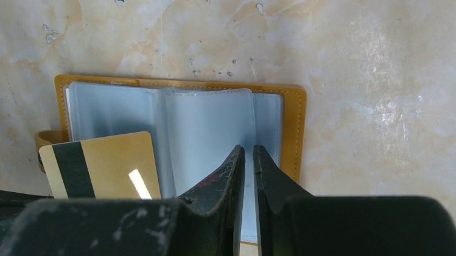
(1) What's the z-distance of the thin gold credit card at (101, 168) from the camera?
Solution: 14.6 cm.
(2) Is the thin gold credit card at (101, 168) left or right of the gripper, and by how much?
Solution: Left 8.3 cm.
